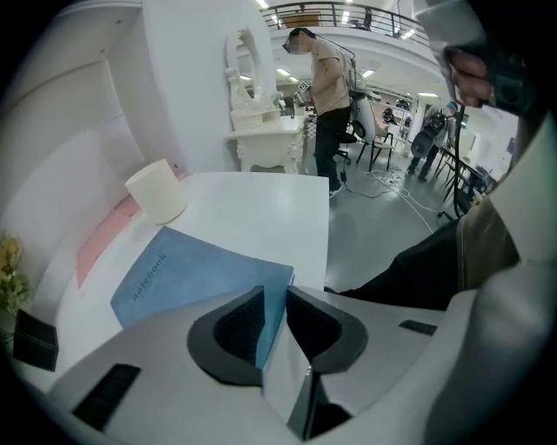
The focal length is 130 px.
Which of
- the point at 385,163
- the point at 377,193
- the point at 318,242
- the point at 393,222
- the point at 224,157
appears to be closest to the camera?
the point at 318,242

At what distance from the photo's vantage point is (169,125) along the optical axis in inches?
8.71

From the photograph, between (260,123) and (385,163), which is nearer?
(260,123)

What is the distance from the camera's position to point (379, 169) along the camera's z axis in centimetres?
184.5

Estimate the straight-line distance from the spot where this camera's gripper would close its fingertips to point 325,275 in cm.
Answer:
4.2

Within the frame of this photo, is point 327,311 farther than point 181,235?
No

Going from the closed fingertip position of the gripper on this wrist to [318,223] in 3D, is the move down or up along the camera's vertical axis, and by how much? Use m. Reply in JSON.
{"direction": "up", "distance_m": 0.051}

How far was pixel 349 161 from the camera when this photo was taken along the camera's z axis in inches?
79.23

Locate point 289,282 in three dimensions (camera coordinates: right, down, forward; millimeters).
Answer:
(12, 58, 118)

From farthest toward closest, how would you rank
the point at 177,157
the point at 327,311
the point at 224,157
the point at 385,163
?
the point at 385,163
the point at 224,157
the point at 177,157
the point at 327,311

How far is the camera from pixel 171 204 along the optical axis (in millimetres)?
186

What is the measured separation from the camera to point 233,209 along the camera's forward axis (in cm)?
20.1

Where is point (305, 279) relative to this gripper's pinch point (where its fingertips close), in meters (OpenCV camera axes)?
(0.020, 0.002, 0.010)

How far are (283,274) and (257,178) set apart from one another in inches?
8.02

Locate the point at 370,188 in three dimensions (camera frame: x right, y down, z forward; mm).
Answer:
(1225, -444, 1487)

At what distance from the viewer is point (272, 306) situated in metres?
0.103

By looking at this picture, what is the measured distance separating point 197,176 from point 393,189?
220.9 cm

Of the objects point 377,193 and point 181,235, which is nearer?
point 181,235

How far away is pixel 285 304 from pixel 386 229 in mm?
1400

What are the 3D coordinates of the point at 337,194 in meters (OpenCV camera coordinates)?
(0.695, -0.320, 1.417)

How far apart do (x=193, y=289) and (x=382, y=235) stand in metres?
1.377

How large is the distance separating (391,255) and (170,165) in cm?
145.6

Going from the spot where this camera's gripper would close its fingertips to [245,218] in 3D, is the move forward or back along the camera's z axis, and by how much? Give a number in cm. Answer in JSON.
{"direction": "forward", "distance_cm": 7.4}

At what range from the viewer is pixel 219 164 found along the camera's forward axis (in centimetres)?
73.7

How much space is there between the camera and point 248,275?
0.115 meters

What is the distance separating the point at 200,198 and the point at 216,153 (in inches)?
24.09

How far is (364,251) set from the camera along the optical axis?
0.924m
